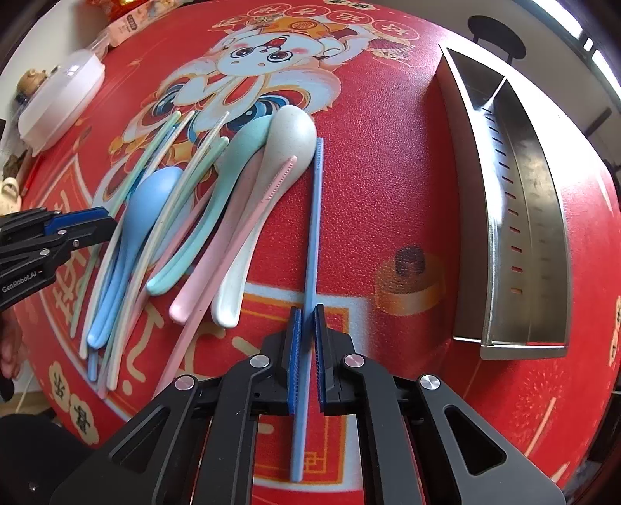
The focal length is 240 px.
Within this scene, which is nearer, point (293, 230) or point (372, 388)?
point (372, 388)

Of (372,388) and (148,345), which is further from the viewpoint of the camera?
(148,345)

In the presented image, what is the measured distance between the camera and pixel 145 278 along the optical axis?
13.5 centimetres

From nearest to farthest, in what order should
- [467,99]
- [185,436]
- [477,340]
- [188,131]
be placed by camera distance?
1. [185,436]
2. [477,340]
3. [467,99]
4. [188,131]

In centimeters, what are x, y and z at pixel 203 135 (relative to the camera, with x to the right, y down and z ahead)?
(-8.3, -9.9, 16.4)

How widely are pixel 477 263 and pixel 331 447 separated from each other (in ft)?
0.443

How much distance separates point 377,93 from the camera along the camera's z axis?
169 mm

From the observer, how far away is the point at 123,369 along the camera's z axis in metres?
0.123

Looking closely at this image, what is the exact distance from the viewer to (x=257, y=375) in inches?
2.78

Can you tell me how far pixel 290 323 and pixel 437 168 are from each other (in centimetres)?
14.9

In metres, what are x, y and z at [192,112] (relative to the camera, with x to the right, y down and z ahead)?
(-0.103, -0.131, 0.169)

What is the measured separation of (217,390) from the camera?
0.069 m

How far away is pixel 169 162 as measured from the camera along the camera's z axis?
16.0 centimetres

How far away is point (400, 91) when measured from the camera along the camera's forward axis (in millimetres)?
170

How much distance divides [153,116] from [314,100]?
0.164 metres

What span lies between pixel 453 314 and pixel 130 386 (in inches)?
8.94

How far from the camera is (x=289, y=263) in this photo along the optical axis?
137mm

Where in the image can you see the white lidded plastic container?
(62,97)
